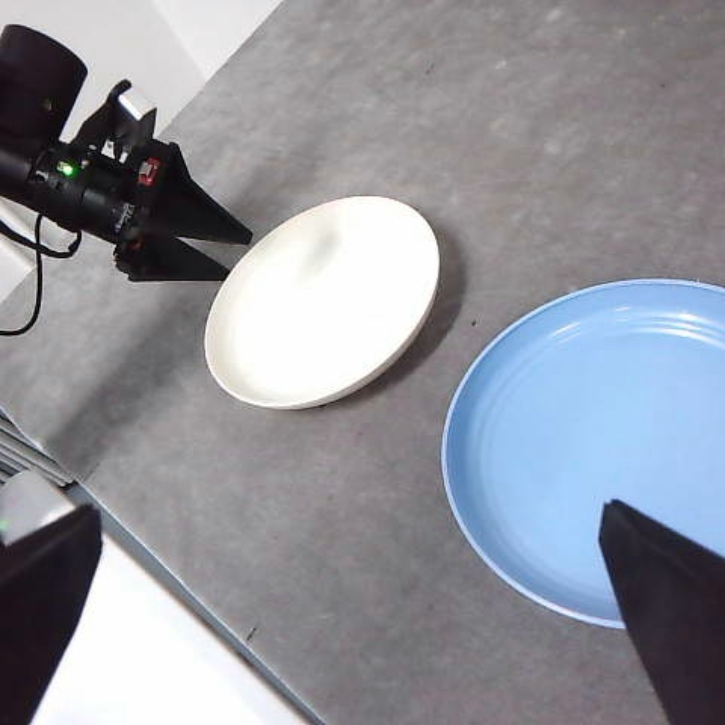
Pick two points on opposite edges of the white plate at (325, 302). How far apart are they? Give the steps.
Actual size ≈ 19.5 cm
Edges: (213, 378), (432, 232)
Size in pixels = √((432 - 213)² + (378 - 232)²) = 263 px
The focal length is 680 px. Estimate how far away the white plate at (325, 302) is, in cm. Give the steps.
Depth = focal length · actual size / size in pixels = 680 · 19.5 / 263 = 50.4 cm
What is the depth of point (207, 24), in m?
1.330
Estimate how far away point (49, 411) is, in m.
0.624
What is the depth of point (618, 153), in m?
0.492
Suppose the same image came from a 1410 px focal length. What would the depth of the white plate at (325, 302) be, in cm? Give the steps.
Depth = focal length · actual size / size in pixels = 1410 · 19.5 / 263 = 104.5 cm
